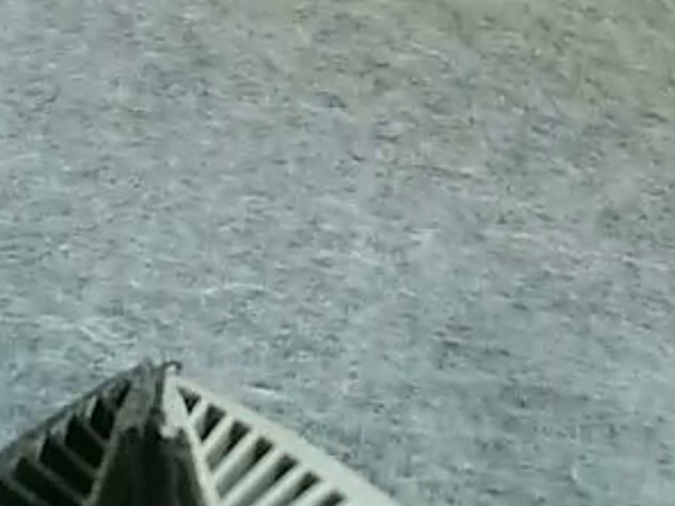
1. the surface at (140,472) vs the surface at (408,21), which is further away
surface at (408,21)
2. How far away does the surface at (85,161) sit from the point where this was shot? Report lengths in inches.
9.0
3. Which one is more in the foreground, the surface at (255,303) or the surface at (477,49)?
surface at (255,303)
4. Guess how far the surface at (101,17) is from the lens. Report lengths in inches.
10.2
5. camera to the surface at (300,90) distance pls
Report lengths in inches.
10.3
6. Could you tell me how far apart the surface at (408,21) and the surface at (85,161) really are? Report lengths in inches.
4.2
